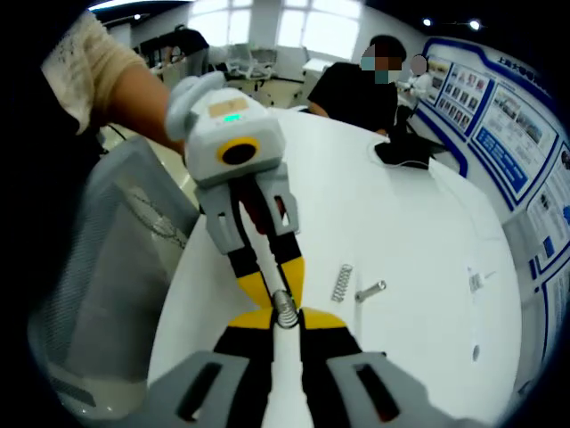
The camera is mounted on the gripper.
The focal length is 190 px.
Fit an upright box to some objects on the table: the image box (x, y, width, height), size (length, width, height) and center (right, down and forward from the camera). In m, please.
1. silver metal bolt: [355, 280, 32, 23]; [0.014, 0.011, 0.058]; [0.106, 0.099, 0.204] m

